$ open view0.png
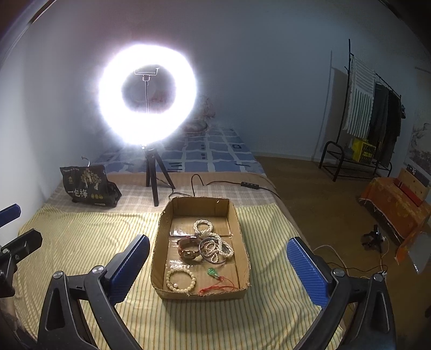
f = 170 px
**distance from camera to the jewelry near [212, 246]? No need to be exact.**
15 inches

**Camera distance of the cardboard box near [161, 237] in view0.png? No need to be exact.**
14 inches

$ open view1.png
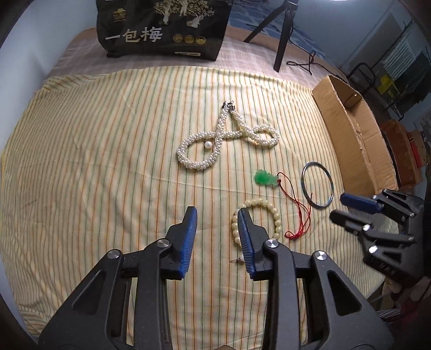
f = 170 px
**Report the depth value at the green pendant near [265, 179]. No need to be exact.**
8 inches

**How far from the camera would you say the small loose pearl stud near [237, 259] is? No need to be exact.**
6 inches

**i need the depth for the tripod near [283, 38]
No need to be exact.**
10 inches

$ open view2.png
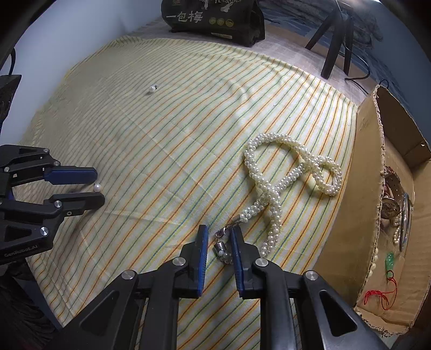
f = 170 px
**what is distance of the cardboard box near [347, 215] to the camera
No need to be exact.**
4 inches

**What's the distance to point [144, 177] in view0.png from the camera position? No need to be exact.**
26 inches

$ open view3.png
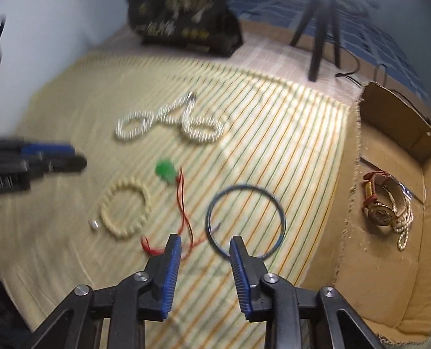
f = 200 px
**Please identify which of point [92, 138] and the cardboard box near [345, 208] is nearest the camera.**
the cardboard box near [345, 208]

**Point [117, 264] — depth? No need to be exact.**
6 inches

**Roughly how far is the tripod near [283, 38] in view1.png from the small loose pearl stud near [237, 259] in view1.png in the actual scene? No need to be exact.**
16 inches

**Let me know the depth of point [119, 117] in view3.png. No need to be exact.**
10 inches

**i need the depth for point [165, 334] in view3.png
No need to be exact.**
5 inches

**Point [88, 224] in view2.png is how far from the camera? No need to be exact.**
5 inches

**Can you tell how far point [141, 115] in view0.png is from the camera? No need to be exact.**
16 inches

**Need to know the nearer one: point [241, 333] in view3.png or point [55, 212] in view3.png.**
point [241, 333] in view3.png

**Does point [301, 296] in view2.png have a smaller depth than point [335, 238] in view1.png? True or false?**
true

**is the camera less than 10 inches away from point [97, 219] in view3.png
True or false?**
true

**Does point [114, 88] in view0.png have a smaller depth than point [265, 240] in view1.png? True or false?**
false

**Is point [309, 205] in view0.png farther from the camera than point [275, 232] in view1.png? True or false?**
true

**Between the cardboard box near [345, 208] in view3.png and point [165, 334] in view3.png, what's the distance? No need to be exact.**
7 inches

